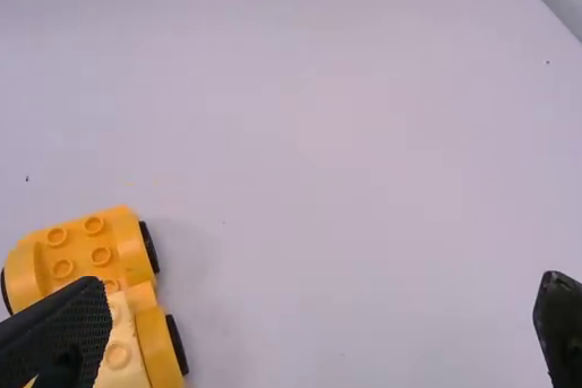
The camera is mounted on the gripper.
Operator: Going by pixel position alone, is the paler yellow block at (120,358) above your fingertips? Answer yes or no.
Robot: no
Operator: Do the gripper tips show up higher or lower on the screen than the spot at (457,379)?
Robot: higher
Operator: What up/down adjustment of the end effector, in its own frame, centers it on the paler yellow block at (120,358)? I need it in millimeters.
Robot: down by 77
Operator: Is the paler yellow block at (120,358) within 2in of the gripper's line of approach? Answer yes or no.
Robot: no
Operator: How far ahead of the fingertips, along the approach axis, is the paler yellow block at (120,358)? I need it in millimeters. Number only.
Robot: 44
